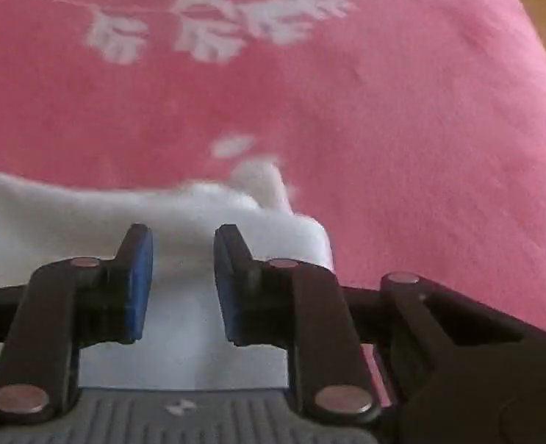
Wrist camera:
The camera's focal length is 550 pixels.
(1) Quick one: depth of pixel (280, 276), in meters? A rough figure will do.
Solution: 0.10 meters
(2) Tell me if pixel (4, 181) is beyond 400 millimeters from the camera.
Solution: no
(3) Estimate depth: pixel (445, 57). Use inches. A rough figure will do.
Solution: 10 inches
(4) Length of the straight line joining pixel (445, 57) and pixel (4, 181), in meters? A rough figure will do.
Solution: 0.22 meters
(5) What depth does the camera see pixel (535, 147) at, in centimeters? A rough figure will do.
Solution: 23 centimeters
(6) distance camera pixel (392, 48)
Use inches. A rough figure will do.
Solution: 11 inches
